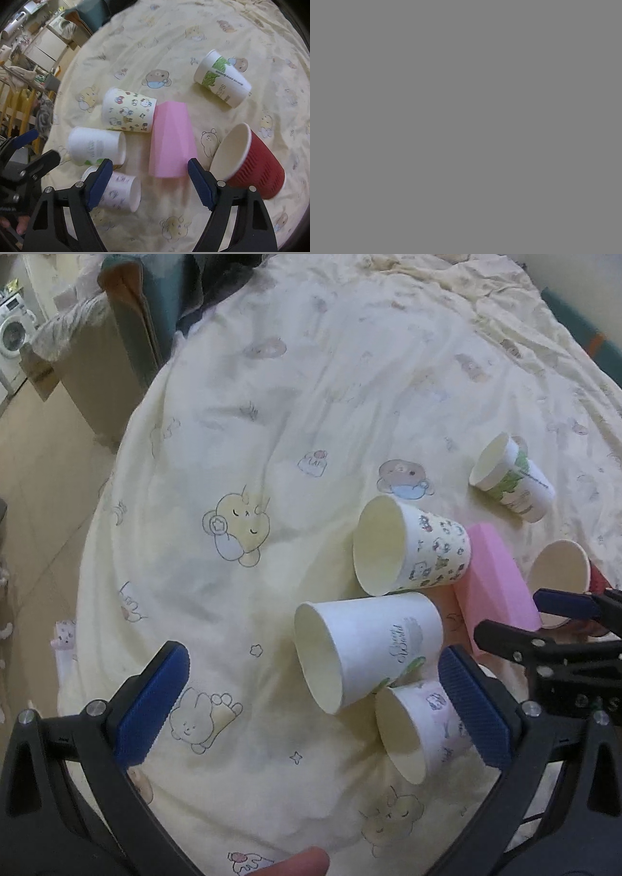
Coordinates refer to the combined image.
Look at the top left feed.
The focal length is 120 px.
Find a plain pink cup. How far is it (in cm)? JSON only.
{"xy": [171, 141], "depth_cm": 13.8}
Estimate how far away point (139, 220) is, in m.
0.16
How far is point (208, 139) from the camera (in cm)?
17.4
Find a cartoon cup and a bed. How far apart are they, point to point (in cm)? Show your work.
Cartoon cup: pixel (129, 110), depth: about 16.2 cm
Bed: pixel (174, 38), depth: about 23.4 cm
Offset across the image: about 22.2 cm
Depth offset = 23.4 - 16.2 = 7.2 cm
Straight-line distance = sqrt(offset across the image^2 + depth offset^2) = sqrt(22.2^2 + 7.2^2) = 23.3 cm
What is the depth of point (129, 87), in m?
0.24
